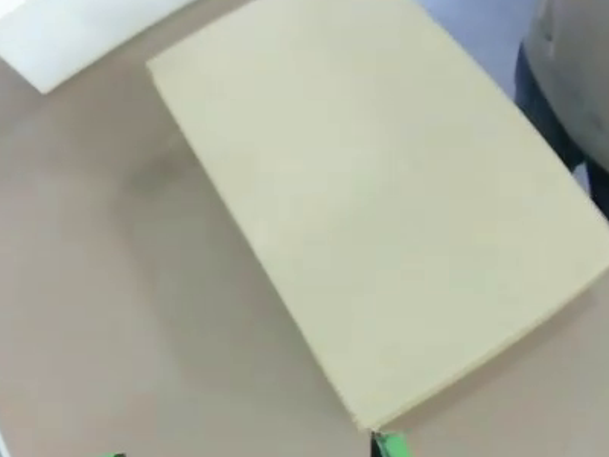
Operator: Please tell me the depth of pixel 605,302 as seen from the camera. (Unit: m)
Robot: 0.438 metres
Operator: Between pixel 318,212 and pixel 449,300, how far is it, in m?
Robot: 0.105 metres
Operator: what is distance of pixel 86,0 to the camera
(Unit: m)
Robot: 0.530 metres
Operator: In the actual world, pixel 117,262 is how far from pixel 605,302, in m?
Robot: 0.456 metres
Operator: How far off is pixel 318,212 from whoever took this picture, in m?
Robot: 0.374 metres
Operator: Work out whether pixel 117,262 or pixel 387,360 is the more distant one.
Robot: Pixel 117,262
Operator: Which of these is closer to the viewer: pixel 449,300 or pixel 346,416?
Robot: Pixel 449,300
